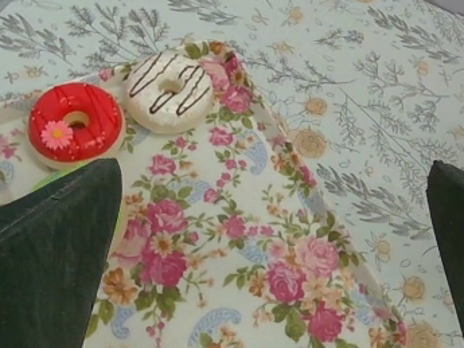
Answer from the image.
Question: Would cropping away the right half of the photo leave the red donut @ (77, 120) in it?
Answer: yes

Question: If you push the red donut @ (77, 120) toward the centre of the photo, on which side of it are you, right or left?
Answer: left

